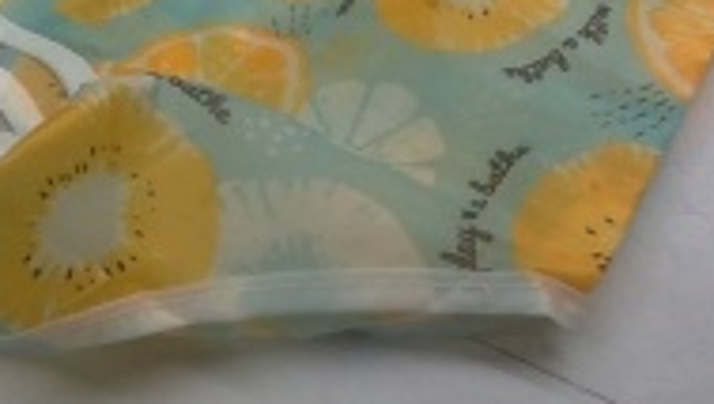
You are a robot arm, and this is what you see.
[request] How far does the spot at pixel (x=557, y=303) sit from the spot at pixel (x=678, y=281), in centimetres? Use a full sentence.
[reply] Going straight from the spot at pixel (x=678, y=281) to the spot at pixel (x=557, y=303) covers 3.0 centimetres.
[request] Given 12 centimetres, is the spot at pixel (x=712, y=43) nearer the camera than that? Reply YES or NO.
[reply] NO
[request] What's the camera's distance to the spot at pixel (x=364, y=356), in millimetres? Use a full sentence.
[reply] The camera sees the spot at pixel (x=364, y=356) at a depth of 152 millimetres.
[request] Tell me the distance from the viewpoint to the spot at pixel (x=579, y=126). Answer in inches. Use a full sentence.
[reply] Seen from the camera, the spot at pixel (x=579, y=126) lies at a depth of 6.5 inches.
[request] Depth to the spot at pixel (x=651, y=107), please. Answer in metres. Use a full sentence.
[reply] The depth of the spot at pixel (x=651, y=107) is 0.168 metres.
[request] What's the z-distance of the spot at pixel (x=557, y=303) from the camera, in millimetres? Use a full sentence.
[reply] The range from the camera to the spot at pixel (x=557, y=303) is 141 millimetres.
